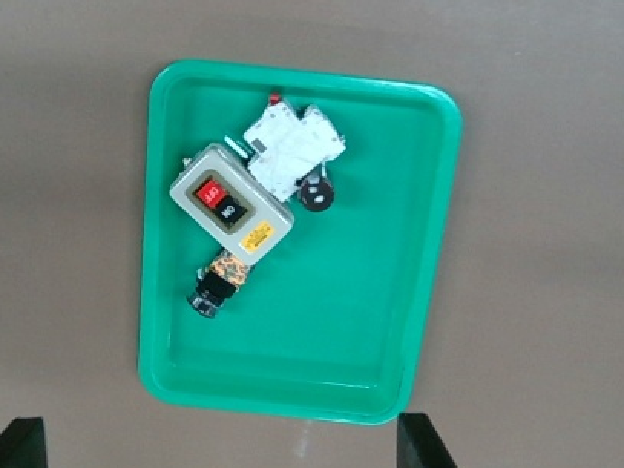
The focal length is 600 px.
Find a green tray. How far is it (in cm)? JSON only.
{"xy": [316, 339], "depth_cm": 58.7}
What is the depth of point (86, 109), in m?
0.53
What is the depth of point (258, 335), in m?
0.59
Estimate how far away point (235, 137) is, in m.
0.53
